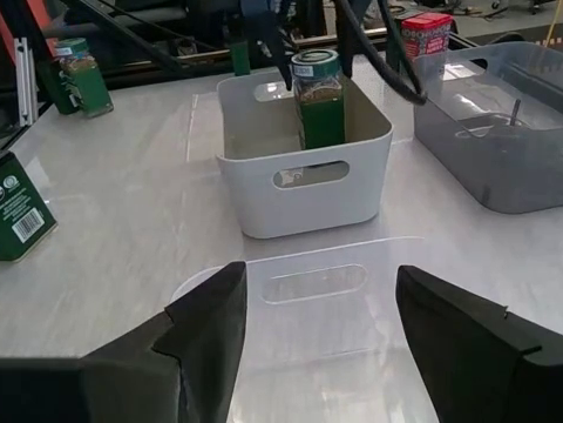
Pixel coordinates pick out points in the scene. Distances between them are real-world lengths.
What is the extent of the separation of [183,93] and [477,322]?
670 millimetres

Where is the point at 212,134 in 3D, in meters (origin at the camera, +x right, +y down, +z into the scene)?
(-0.094, -0.105, 0.517)

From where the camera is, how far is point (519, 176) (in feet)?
0.986

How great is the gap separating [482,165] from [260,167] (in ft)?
0.634

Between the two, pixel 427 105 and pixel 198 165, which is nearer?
pixel 427 105

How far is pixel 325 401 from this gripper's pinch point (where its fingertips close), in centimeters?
14.1

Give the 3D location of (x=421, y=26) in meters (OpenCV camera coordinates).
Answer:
(0.204, -0.269, 0.546)

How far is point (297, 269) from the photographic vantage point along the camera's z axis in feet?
0.990

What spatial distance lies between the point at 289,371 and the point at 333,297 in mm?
65

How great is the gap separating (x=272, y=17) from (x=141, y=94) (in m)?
0.437

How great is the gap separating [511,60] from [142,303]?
18.30 inches

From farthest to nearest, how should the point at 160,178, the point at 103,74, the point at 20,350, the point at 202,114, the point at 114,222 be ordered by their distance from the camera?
the point at 103,74, the point at 202,114, the point at 160,178, the point at 114,222, the point at 20,350

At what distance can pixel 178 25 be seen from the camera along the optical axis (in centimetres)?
99.1

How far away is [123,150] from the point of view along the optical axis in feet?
1.657

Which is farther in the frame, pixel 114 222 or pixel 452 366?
pixel 114 222

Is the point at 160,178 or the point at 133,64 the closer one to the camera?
the point at 160,178

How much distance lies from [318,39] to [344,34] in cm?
47.3

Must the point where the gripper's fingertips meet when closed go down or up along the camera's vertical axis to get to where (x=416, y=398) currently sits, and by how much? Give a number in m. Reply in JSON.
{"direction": "down", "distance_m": 0.088}

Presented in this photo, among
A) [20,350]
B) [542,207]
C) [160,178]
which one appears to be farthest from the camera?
[160,178]

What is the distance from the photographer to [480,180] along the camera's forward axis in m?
0.331

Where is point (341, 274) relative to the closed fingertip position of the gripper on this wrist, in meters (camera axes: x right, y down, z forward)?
(0.035, 0.030, 0.184)

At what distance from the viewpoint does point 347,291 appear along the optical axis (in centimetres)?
27.8

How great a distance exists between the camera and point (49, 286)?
12.39 inches

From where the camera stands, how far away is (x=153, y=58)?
0.698 meters

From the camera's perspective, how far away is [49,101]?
27.16 inches

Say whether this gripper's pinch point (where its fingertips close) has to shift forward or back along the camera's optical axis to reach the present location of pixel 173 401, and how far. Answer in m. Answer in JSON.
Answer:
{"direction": "back", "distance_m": 0.055}

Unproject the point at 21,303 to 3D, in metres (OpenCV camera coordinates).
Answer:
(-0.209, 0.074, 0.302)
